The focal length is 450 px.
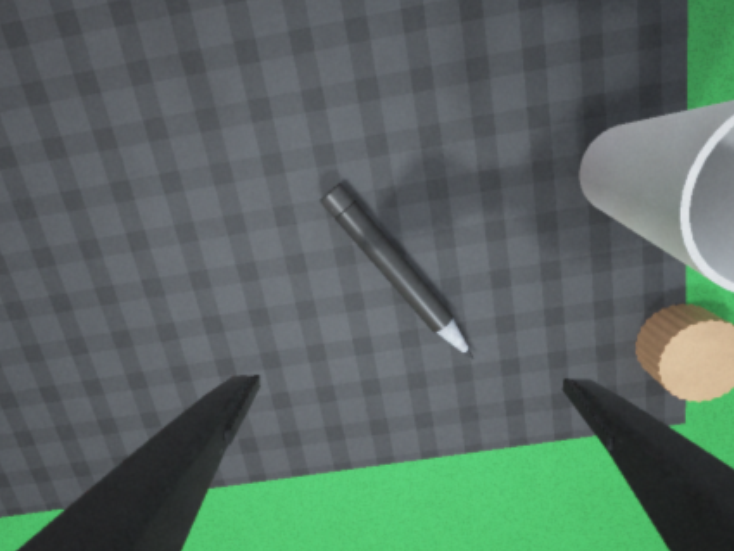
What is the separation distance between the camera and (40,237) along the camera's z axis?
28.5cm

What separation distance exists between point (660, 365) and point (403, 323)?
0.156m

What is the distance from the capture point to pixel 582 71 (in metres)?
0.244

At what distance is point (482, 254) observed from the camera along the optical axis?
27.9 centimetres

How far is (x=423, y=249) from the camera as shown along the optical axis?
0.916 ft

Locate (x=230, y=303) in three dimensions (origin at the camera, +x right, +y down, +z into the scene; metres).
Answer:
(-0.088, 0.017, 0.295)

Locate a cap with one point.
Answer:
[693,353]

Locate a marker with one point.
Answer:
(392, 265)

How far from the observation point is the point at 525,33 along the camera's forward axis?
0.239 meters

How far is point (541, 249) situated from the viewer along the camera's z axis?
27.7 cm

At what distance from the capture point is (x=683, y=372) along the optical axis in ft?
0.891

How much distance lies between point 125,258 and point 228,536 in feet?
0.738

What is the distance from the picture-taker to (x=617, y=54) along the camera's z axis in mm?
241

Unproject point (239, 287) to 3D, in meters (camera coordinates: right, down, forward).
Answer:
(-0.082, 0.006, 0.291)
